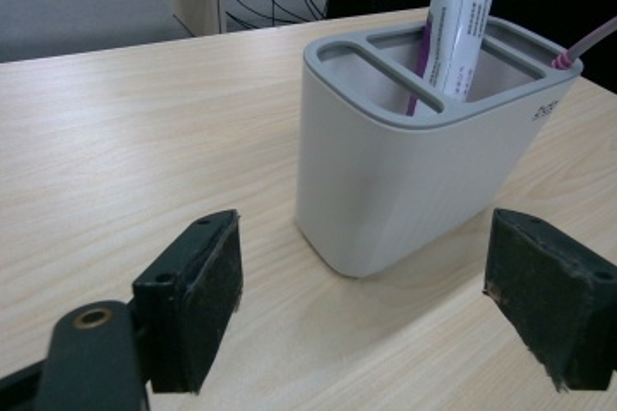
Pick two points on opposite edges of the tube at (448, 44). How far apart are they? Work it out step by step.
Real size ~ 3.0 cm
Edges: (423, 38), (478, 51)
Size in the image = sqrt((478 - 423)**2 + (51 - 38)**2) = 57 px
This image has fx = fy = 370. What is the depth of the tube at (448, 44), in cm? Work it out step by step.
Depth = focal length * real size / size in the image = 370 * 3.0 / 57 = 19.5 cm
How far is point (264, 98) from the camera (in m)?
0.34
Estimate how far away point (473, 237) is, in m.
0.26
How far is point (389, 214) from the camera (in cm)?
17.7
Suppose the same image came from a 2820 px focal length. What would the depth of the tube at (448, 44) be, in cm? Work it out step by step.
Depth = focal length * real size / size in the image = 2820 * 3.0 / 57 = 148.4 cm
